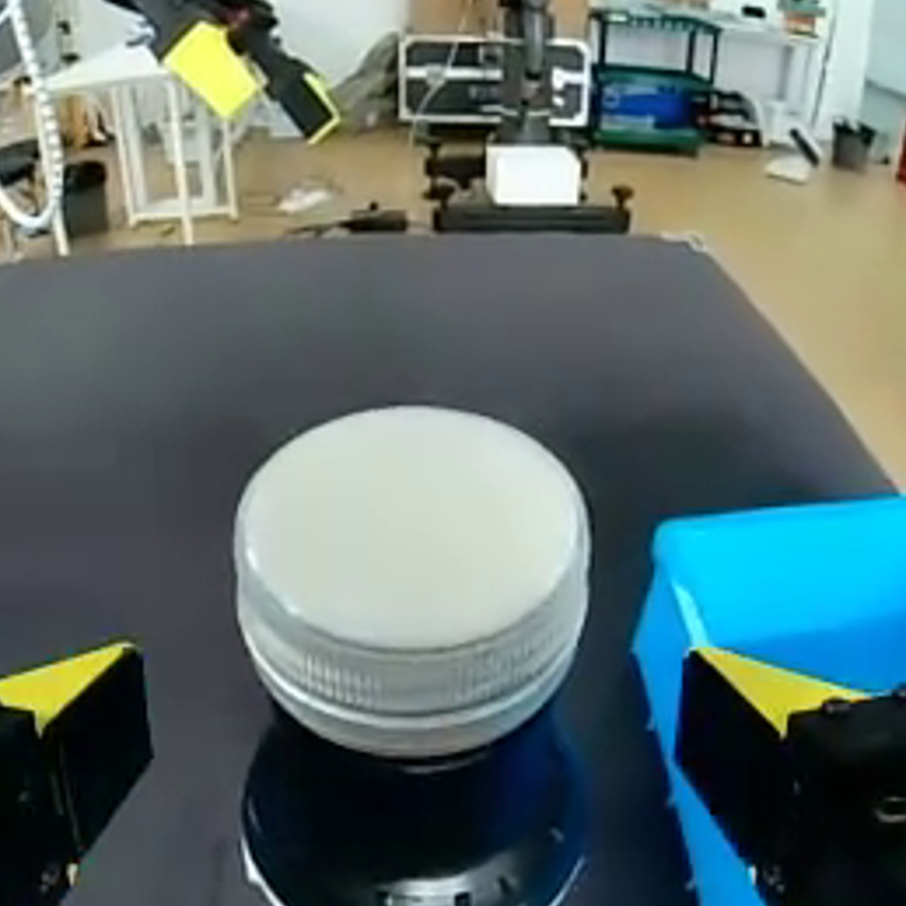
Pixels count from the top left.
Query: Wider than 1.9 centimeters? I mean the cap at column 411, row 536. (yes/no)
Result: Yes
